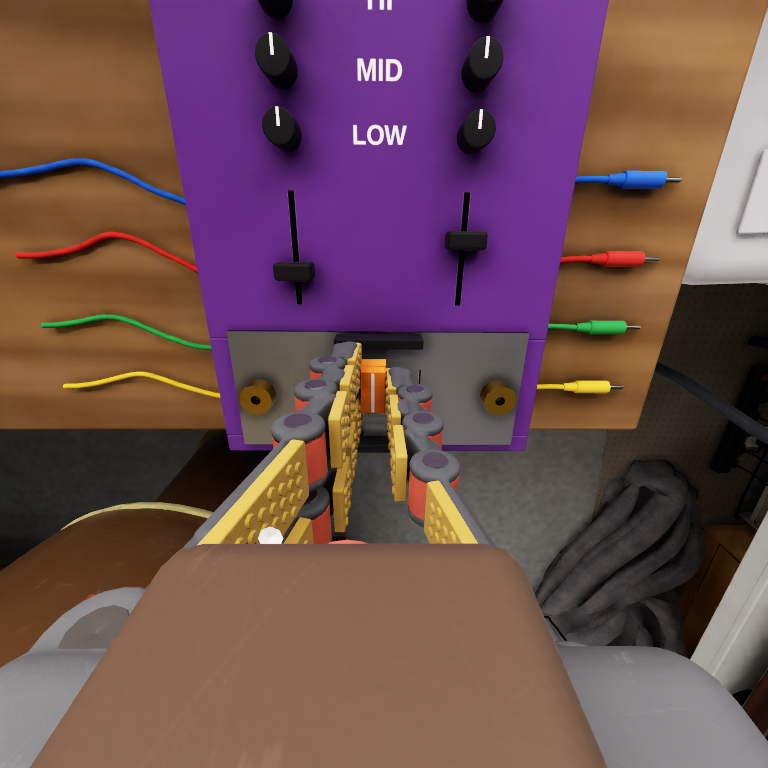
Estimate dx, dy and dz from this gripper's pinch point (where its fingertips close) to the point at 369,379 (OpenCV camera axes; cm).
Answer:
(-0.2, -0.9, 0.2)

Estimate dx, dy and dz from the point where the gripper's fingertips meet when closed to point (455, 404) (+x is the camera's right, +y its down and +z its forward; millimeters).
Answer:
(50, 6, 62)

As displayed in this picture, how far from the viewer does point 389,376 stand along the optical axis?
172mm

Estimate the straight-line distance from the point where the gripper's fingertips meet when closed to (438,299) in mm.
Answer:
77

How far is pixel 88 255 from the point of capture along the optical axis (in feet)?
0.859

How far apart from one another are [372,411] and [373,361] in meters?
0.025

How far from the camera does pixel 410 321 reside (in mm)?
212

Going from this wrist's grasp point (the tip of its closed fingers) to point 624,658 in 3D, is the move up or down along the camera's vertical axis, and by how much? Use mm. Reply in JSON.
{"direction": "down", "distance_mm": 26}

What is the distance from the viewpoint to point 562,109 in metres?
0.173

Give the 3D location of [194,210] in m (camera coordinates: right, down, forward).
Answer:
(-0.098, -0.090, 0.188)

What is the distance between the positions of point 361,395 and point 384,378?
0.014 m

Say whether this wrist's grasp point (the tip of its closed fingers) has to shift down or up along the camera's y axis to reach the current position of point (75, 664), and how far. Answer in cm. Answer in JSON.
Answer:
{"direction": "down", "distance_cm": 2.5}

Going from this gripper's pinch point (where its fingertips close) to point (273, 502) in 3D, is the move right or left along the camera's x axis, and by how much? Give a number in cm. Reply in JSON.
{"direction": "left", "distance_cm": 1.9}

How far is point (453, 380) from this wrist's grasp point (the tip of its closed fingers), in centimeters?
7.4

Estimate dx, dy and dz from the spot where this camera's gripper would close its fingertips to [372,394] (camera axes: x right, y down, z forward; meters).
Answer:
(0.000, -0.002, 0.005)

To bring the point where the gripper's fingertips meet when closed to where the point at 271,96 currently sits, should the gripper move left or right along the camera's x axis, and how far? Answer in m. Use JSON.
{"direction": "left", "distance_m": 0.047}

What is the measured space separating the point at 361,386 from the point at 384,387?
0.011m

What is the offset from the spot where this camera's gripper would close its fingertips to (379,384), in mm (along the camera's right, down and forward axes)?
(3, -7, 3)

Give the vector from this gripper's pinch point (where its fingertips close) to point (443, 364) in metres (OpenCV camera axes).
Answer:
(0.041, -0.019, 0.051)

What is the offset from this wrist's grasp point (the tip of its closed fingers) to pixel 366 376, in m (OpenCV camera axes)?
(-0.003, -0.011, 0.002)
